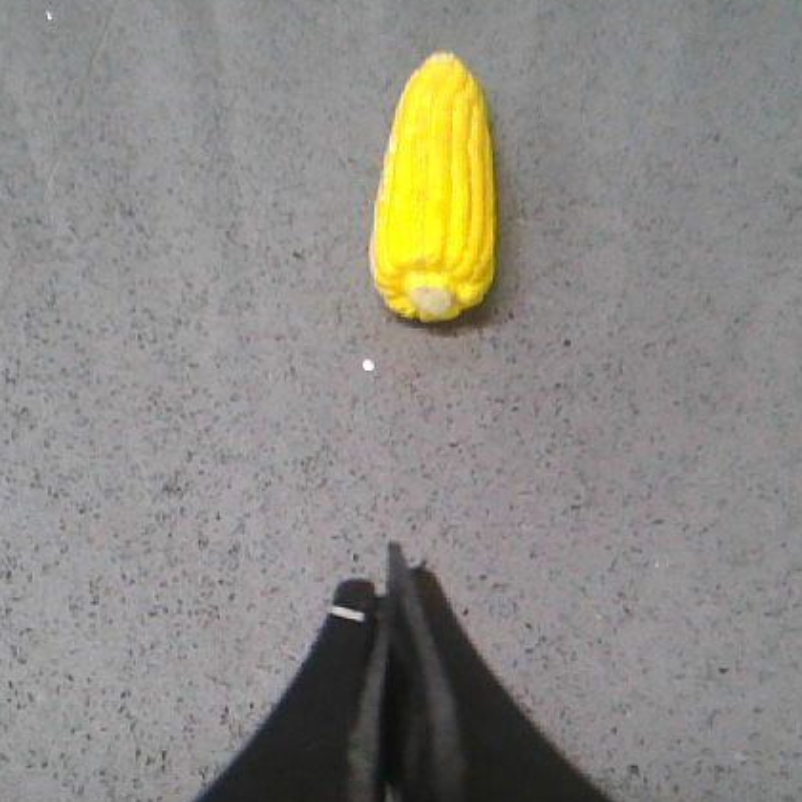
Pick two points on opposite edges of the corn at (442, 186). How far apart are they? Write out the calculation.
Real span ≈ 4.8 cm
Endpoints: (381, 184), (494, 189)
Span in pixels = √((494 - 381)² + (189 - 184)²) = 113 px
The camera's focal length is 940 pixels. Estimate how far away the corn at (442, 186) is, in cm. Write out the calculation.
Depth = focal length · real span / span in pixels = 940 · 4.8 / 113 = 39.9 cm
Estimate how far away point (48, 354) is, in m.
0.385
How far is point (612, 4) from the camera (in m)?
0.575
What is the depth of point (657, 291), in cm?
40.8
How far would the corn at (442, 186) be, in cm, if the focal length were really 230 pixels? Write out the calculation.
Depth = focal length · real span / span in pixels = 230 · 4.8 / 113 = 9.8 cm
